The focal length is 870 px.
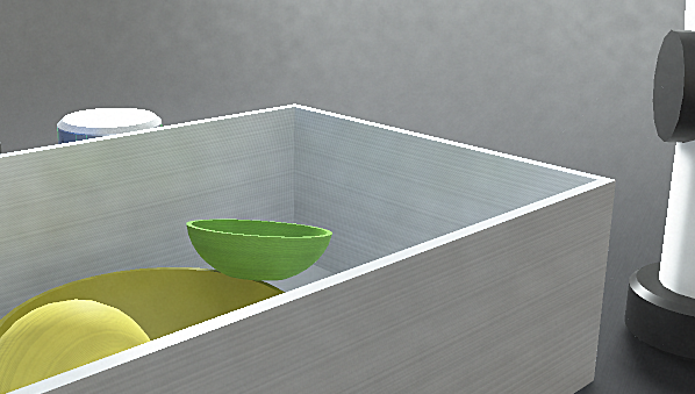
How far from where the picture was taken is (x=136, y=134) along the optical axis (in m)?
0.544

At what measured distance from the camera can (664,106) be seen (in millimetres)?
520

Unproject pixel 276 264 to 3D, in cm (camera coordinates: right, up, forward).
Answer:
(-3.9, -3.7, 47.6)

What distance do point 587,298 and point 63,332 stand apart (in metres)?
0.281

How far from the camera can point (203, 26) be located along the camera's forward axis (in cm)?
210.0

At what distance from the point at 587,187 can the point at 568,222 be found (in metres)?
0.024

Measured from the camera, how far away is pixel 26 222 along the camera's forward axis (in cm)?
50.6

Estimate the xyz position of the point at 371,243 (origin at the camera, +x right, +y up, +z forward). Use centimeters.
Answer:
(1.6, -3.2, 60.3)

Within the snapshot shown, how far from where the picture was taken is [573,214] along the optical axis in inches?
17.38

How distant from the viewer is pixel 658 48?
1.869 meters

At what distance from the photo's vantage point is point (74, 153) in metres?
0.517

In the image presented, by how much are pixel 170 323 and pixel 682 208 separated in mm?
313

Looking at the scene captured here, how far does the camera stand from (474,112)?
3.943ft

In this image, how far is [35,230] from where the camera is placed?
51.1 centimetres

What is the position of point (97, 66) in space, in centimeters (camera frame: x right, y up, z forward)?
(-43.5, 22.6, 150.5)
